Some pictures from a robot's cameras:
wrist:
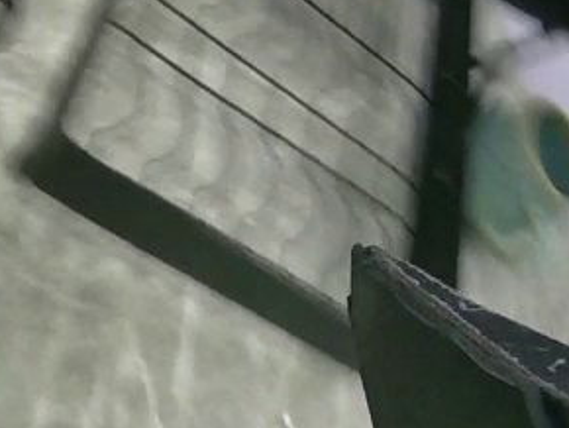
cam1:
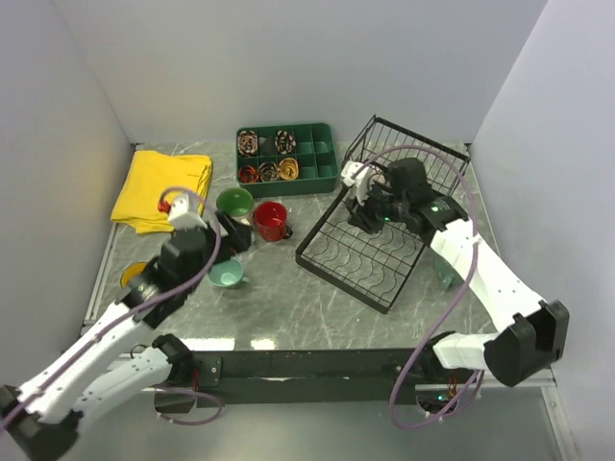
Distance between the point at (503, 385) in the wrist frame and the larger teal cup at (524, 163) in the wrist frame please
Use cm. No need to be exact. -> 54 cm.
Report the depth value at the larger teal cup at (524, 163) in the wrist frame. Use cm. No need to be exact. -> 60 cm.
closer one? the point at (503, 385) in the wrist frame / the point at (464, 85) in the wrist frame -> The point at (503, 385) in the wrist frame.
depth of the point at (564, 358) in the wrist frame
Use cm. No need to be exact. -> 10 cm.
